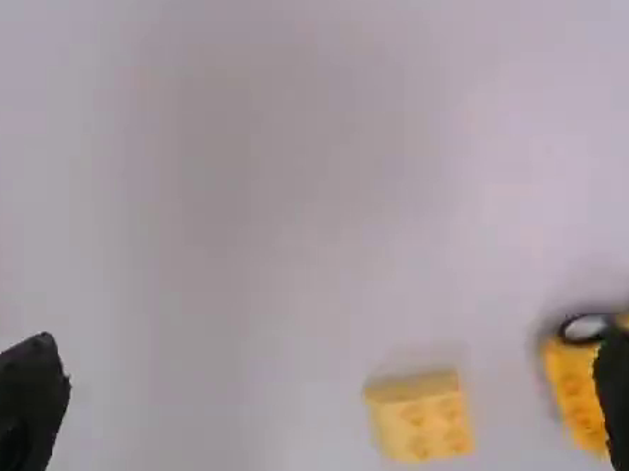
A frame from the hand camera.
- How much approach distance remains between the fingertips and the pale yellow studded block seen at column 419, row 413? Measure in millimeters. Leave out the unit.
= 112
- Does the end effector need a leftward or rightward shift to align with the pale yellow studded block seen at column 419, row 413?
= right
- Need the vertical delta between the gripper's pointing axis and the pale yellow studded block seen at column 419, row 413 in end-effector coordinates. Measure in millimeters.
= down: 151
